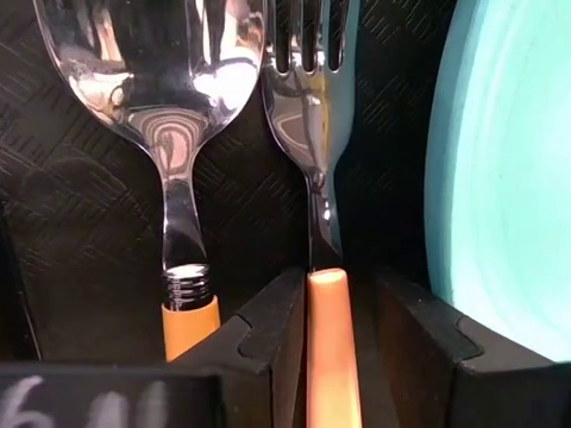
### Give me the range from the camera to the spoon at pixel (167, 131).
~8.1 centimeters.

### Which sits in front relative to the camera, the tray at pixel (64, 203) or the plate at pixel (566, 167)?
The tray.

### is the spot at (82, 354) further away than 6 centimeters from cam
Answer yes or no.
Yes.

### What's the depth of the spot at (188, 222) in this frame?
~9.1 centimeters.

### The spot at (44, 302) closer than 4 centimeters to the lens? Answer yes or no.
No.

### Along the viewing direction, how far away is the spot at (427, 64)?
~9.8 centimeters.

